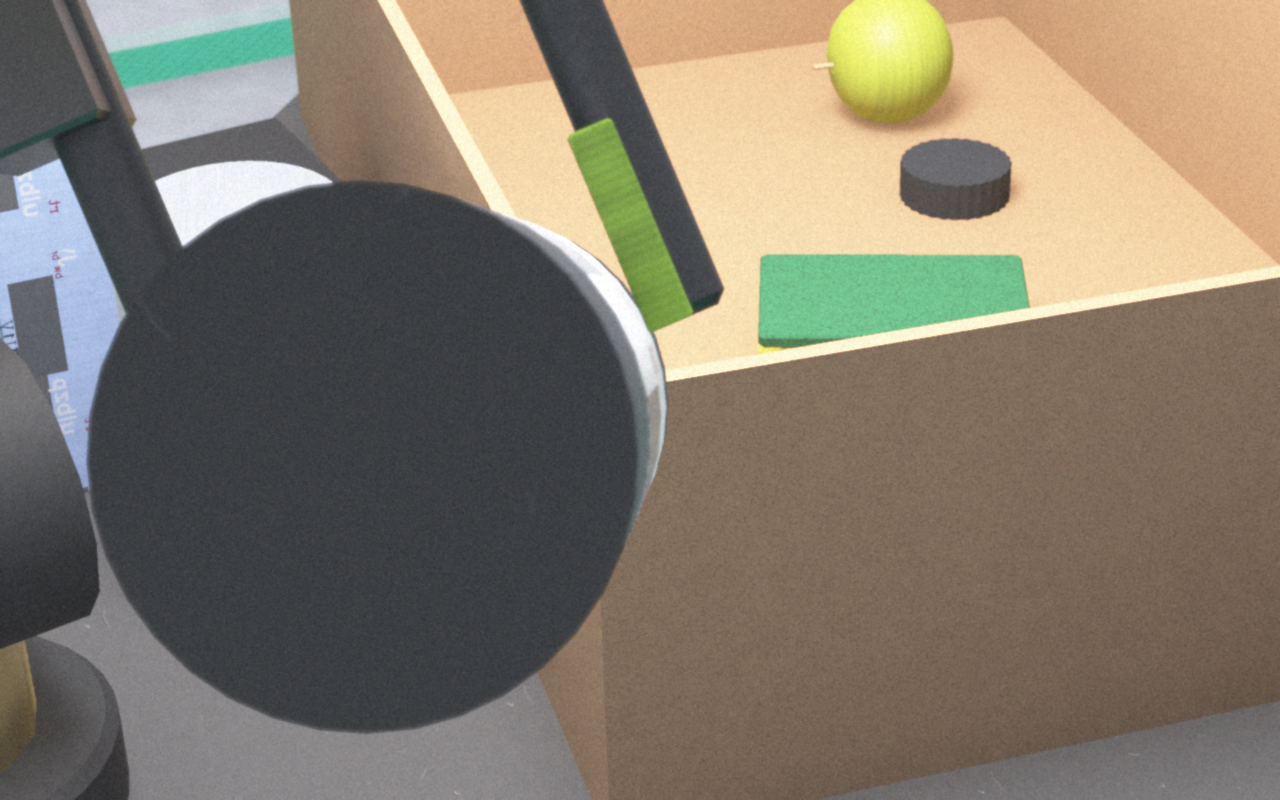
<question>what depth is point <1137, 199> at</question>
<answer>119.4 cm</answer>
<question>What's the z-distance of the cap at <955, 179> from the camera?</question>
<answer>117.7 cm</answer>
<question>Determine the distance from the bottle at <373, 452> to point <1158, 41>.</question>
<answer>100.0 cm</answer>
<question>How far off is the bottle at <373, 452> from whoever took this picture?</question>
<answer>27.1 cm</answer>
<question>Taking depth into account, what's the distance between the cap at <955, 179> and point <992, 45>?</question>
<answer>20.6 cm</answer>
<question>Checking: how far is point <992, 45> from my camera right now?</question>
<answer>135.7 cm</answer>
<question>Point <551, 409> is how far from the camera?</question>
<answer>27.0 cm</answer>
